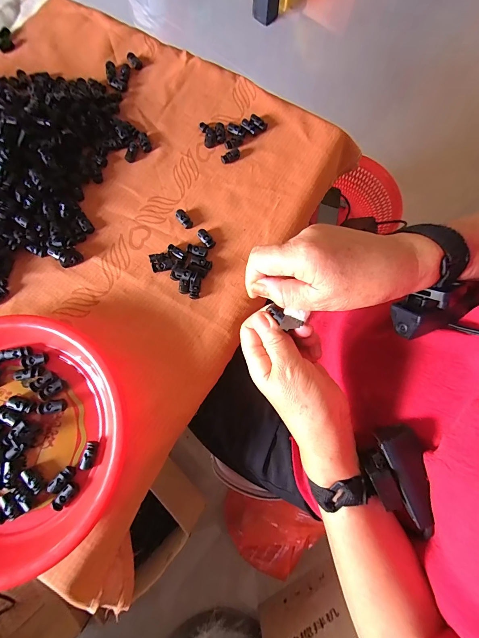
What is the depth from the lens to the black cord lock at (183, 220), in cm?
38.7
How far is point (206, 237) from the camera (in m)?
0.377
